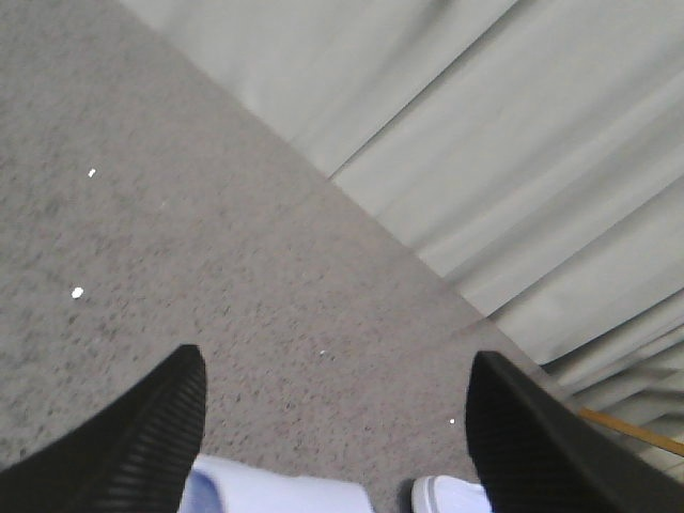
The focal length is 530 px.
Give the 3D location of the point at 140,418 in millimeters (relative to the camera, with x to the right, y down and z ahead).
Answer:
(-31, 28, 80)

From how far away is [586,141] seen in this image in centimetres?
70.5

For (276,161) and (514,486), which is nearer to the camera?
(514,486)

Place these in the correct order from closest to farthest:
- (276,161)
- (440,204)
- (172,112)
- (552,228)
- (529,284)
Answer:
(172,112), (276,161), (440,204), (552,228), (529,284)

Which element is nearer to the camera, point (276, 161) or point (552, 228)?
point (276, 161)

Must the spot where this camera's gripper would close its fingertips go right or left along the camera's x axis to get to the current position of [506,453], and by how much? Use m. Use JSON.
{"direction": "right", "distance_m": 0.030}

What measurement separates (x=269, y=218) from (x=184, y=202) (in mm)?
105

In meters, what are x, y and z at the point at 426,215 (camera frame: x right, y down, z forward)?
(0.119, -0.028, 0.742)

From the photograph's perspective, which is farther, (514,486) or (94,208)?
(94,208)

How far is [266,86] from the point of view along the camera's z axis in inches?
23.12

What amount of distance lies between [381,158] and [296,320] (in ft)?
1.03

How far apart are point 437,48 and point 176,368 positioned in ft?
1.81

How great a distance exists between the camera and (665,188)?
0.78 meters

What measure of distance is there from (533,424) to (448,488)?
1.139ft

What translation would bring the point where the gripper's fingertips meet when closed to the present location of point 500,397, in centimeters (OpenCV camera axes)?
(2.9, -0.3, -1.9)

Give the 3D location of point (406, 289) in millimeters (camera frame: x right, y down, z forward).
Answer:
(80, 67, 658)

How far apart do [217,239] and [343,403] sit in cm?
15.6

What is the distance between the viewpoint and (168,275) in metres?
0.34

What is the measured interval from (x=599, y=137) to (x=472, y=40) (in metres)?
0.25

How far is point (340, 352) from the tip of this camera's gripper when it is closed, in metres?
0.33

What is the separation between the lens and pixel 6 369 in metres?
0.23

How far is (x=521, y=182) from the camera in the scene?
729 mm

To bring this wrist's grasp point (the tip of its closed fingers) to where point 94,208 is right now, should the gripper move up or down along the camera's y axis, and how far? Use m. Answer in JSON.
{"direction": "up", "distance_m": 0.049}

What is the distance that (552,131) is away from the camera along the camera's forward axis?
0.69 meters

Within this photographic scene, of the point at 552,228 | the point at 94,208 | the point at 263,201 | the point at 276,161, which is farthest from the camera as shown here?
the point at 552,228

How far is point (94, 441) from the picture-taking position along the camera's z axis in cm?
7.4

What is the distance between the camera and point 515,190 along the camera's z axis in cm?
73.7
